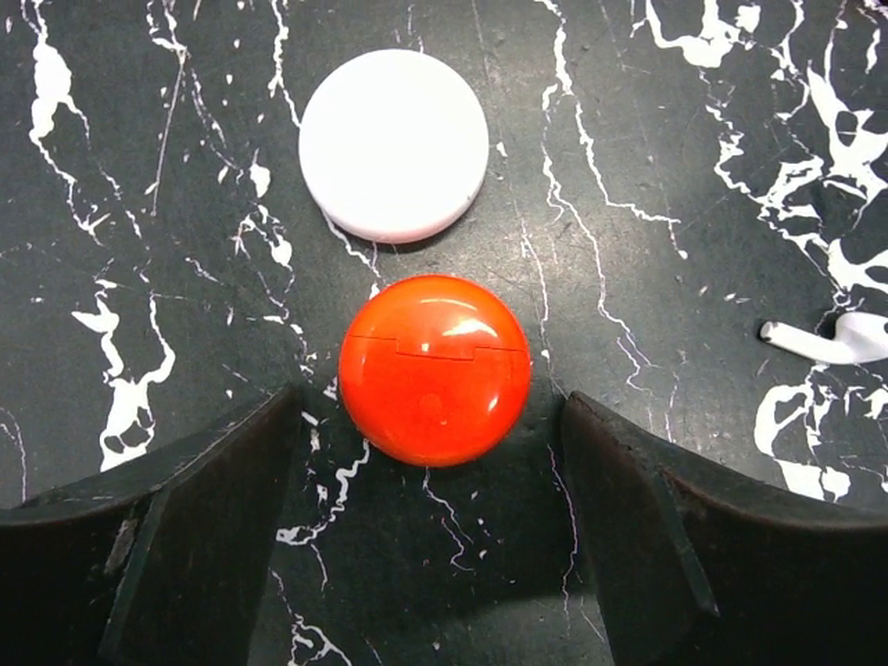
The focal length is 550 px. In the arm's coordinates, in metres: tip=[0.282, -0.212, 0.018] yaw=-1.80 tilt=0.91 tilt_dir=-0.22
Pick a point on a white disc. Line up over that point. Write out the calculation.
White disc: at (393, 135)
Going straight down, the gripper lands at: (427, 405)
Error right in the image ≈ -0.009 m
Error up in the image ≈ 0.070 m
Image right, in the arm's axes = (cos(yaw), sin(yaw)) = (cos(-1.80), sin(-1.80)) = (-0.227, -0.974)
Image up, in the arm's axes = (-sin(yaw), cos(yaw)) = (0.974, -0.227)
Move = error right × image right + error up × image up = -0.009 × (-0.227, -0.974) + 0.070 × (0.974, -0.227) = (0.070, -0.007) m
Target = tip + move = (0.282, -0.212) + (0.070, -0.007) = (0.352, -0.219) m
Length of the move = √(0.070² + (-0.007)²) = 0.070 m
Lined up before moving (within 0.02 m)? 0.070 ≥ 0.02, so no
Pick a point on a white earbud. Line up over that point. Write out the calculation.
White earbud: at (862, 336)
Going straight down, the gripper lands at: (427, 405)
Error right in the image ≈ 0.116 m
Error up in the image ≈ 0.020 m
Image right, in the arm's axes = (cos(yaw), sin(yaw)) = (cos(-1.80), sin(-1.80)) = (-0.227, -0.974)
Image up, in the arm's axes = (-sin(yaw), cos(yaw)) = (0.974, -0.227)
Move = error right × image right + error up × image up = 0.116 × (-0.227, -0.974) + 0.020 × (0.974, -0.227) = (-0.007, -0.118) m
Target = tip + move = (0.282, -0.212) + (-0.007, -0.118) = (0.275, -0.330) m
Length of the move = √((-0.007)² + (-0.118)²) = 0.118 m
Lined up before moving (within 0.02 m)? 0.118 ≥ 0.02, so no
